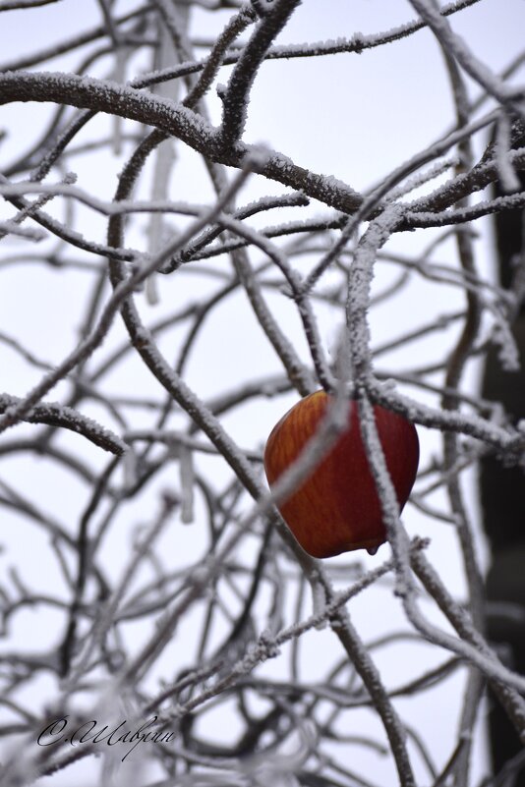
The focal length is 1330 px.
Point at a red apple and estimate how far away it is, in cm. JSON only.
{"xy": [339, 477], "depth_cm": 63.2}
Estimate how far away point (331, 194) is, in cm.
53.2
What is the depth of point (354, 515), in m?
0.64
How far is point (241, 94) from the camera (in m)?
0.52
